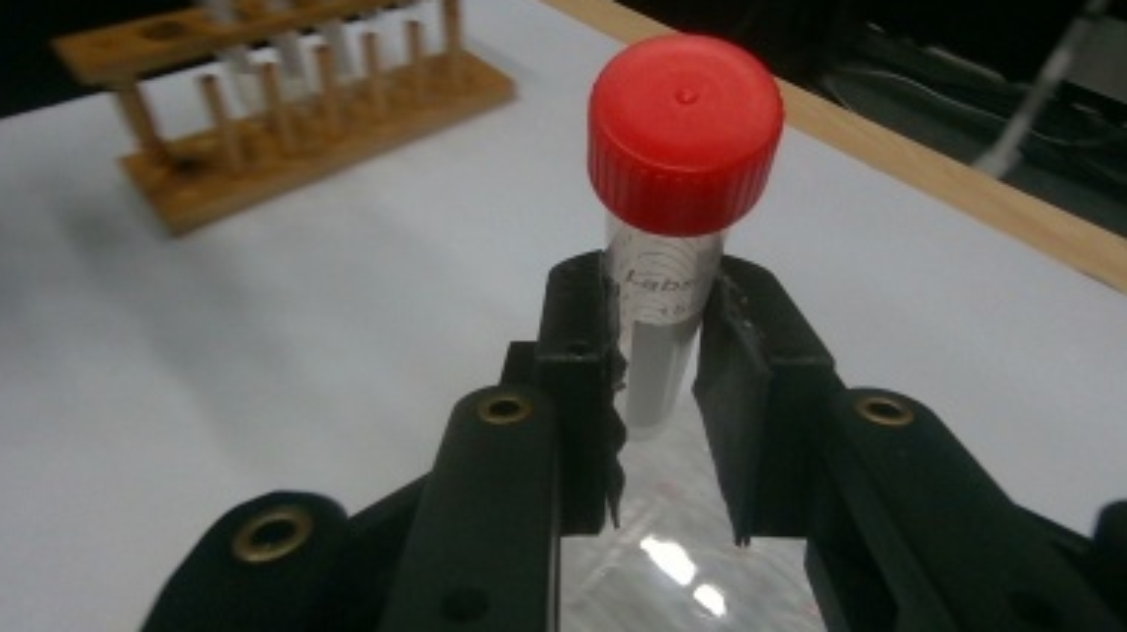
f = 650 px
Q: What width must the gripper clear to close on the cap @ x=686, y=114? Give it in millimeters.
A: 19 mm.
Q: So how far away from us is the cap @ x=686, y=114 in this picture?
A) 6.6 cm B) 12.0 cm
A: A) 6.6 cm
